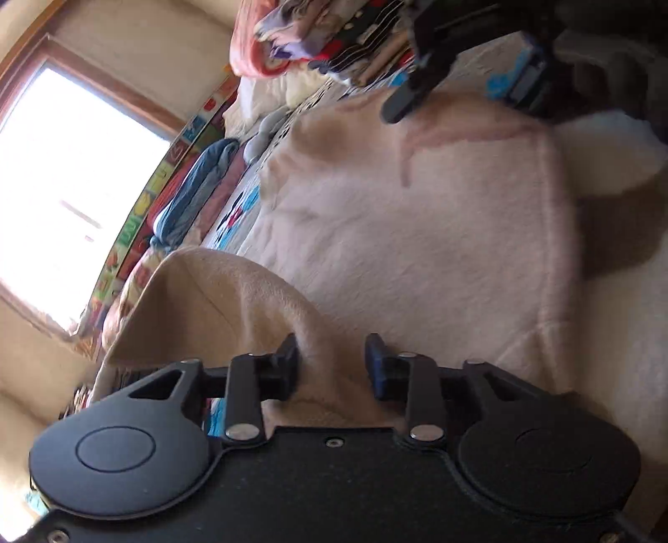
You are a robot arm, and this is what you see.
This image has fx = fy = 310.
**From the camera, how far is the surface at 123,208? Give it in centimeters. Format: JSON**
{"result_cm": 151.8}

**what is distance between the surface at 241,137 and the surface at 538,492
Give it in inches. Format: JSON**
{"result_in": 59.6}

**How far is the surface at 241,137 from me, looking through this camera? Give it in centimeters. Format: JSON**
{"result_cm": 131.6}

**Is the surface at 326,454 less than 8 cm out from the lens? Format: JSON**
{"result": true}

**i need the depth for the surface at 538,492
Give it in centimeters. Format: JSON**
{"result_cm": 3.6}

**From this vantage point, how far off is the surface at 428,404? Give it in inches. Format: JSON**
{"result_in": 2.7}

